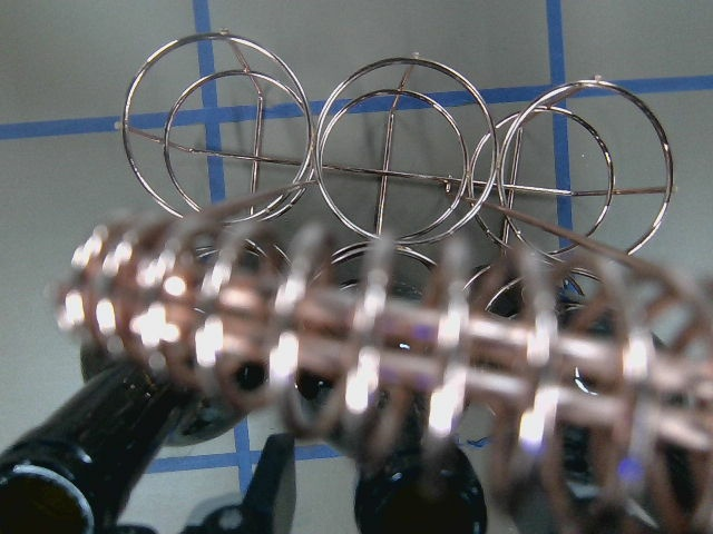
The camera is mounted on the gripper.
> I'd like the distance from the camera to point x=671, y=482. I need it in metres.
Around 0.13 m
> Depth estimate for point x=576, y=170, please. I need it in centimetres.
Around 36 cm
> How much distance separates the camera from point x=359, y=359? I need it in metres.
Around 0.11 m
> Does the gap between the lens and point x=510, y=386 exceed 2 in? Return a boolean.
True
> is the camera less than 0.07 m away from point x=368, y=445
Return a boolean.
False
